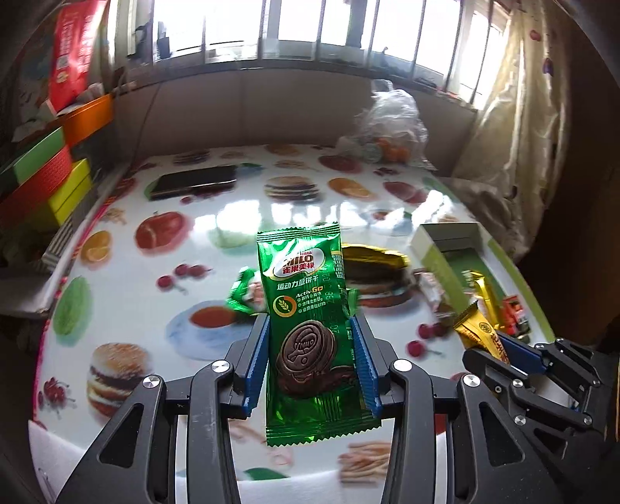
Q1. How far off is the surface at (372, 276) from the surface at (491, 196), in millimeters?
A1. Best guess: 599 mm.

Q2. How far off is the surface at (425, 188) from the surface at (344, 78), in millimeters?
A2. Best guess: 346 mm.

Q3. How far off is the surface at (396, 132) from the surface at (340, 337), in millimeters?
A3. Best guess: 502 mm.

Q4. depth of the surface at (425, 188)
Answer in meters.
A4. It's roughly 0.459 m from the lens.

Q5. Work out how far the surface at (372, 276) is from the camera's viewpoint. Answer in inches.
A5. 10.9 in or so.

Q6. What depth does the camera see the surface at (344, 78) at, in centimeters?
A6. Estimated at 47.1 cm.

